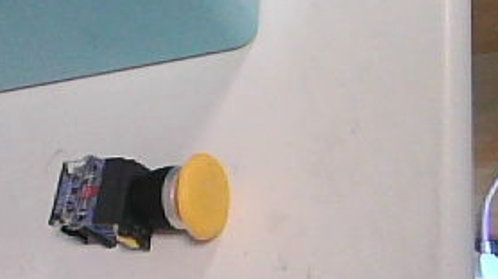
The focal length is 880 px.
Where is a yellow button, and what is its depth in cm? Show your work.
Location: (201, 188)
Opposite edges: (202, 154), (202, 240)
Span in pixels = 240 - 154 = 86 px
Actual span ~ 3.8 cm
Depth = focal length * actual span / span in pixels = 880 * 3.8 / 86 = 38.9 cm
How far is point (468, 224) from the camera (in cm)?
36.9
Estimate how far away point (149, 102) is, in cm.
44.9
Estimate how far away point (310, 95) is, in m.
0.419
